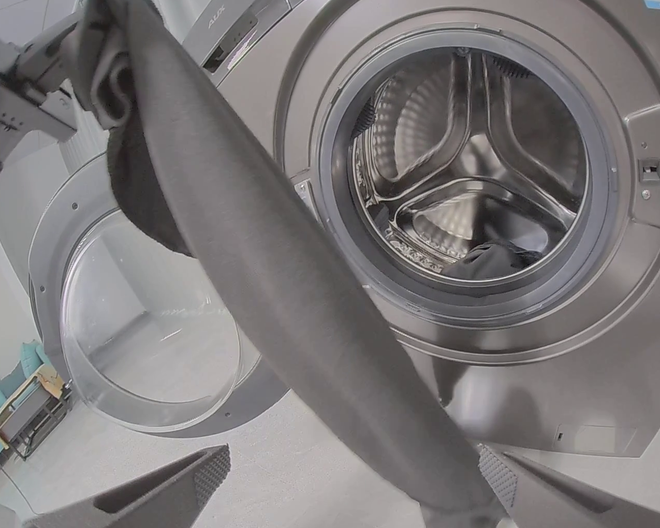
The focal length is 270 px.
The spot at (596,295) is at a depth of 202 millimetres.
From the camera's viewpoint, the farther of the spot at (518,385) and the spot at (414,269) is the spot at (414,269).
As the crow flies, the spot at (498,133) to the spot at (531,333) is 364 millimetres.
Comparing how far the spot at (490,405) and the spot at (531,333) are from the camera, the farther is the spot at (490,405).
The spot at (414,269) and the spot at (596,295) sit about 255 millimetres from each other.
